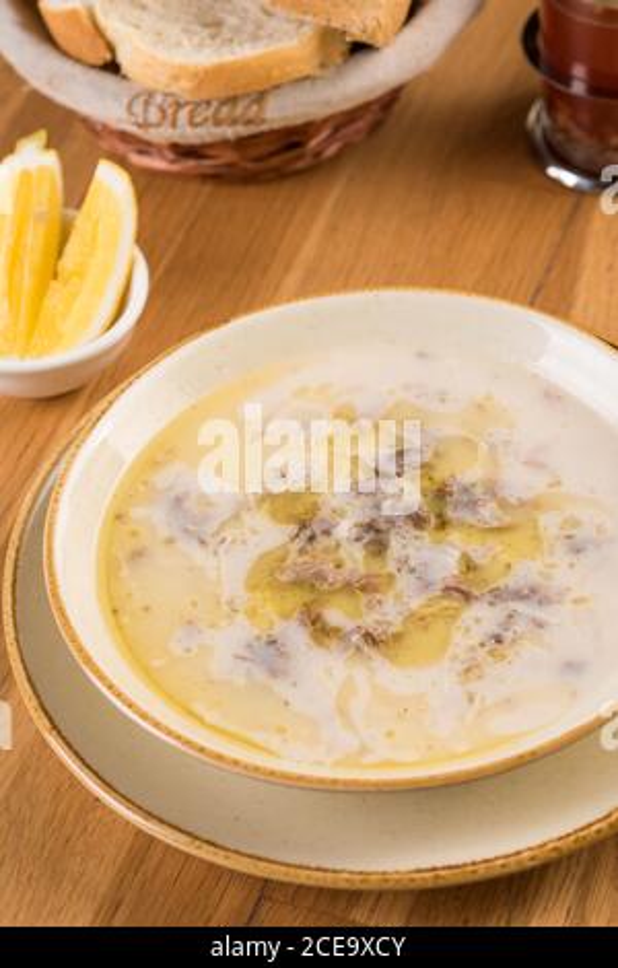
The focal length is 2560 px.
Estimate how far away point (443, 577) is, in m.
0.732
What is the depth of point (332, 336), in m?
0.802
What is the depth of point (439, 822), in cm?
69.0
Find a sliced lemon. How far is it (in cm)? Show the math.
Location: (91, 266)
Edges: (54, 353), (124, 171)
Apparent span = sqrt((124 - 54)^2 + (353 - 171)^2) = 195 px
Physical span ≈ 6.5 cm
Depth = focal length * physical span / apparent span = 2560 * 6.5 / 195 = 85.3 cm
